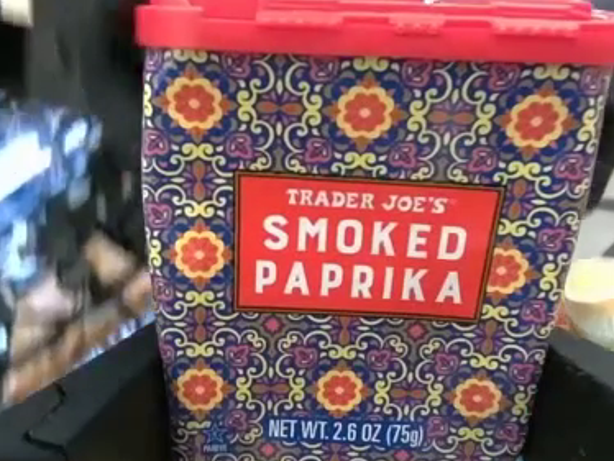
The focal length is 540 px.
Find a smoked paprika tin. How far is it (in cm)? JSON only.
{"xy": [373, 120], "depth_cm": 6.7}
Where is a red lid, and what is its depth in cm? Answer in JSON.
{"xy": [266, 20], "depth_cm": 6.3}
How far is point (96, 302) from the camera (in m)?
1.643
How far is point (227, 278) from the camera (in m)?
0.076
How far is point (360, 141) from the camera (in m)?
0.068
